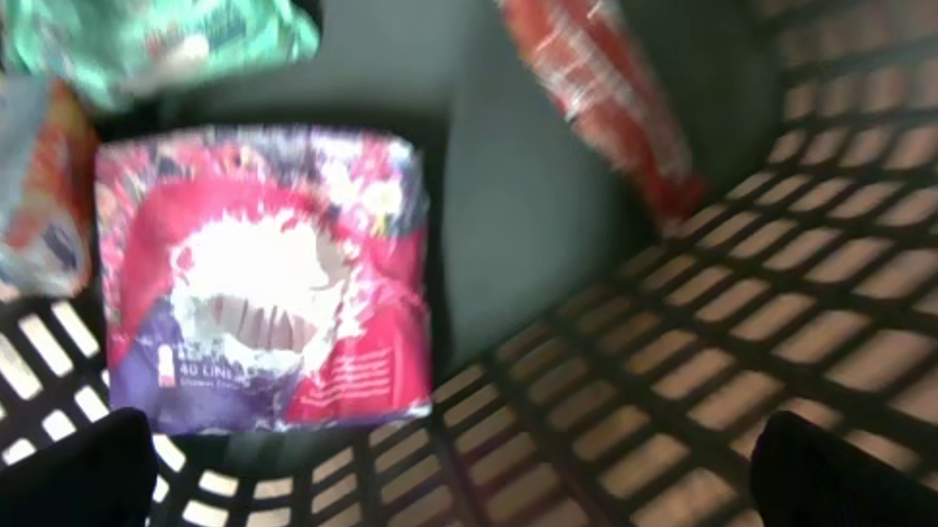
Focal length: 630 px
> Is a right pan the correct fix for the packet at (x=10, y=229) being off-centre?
no
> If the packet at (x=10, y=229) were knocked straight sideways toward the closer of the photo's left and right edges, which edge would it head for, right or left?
left
